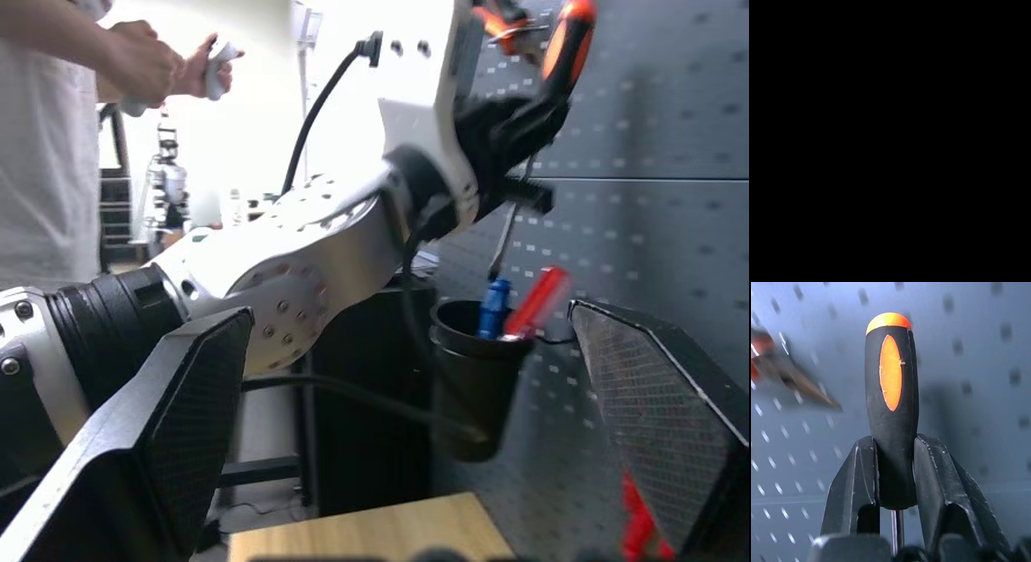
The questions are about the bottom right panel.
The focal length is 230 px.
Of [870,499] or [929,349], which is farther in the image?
[929,349]

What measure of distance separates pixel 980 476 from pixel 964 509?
0.410ft

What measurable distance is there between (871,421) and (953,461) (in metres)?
0.04

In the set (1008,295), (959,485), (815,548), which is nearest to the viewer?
(815,548)

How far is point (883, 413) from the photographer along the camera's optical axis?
3.55 inches

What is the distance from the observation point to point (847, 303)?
0.523ft

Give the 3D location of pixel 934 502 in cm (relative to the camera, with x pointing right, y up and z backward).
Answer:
(1.3, -2.4, -6.8)

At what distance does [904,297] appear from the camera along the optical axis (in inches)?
5.98

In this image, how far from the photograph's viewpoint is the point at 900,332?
91 mm

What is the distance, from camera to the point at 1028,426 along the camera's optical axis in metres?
0.16

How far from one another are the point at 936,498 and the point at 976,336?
12.0 cm

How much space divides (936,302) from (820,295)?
0.08 m

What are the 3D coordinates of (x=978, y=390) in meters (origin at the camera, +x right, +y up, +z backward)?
(0.059, 0.021, -0.158)

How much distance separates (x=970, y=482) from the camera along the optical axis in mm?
71

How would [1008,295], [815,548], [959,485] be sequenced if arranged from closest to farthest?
[815,548], [959,485], [1008,295]

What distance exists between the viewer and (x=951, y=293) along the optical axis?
0.479 feet

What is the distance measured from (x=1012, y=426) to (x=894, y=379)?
0.357ft

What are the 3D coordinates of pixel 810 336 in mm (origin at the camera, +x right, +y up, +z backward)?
(-62, 65, -171)

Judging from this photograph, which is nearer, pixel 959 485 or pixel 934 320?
pixel 959 485

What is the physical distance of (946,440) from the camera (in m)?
0.17

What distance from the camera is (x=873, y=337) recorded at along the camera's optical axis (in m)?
0.09

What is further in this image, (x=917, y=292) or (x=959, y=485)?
(x=917, y=292)
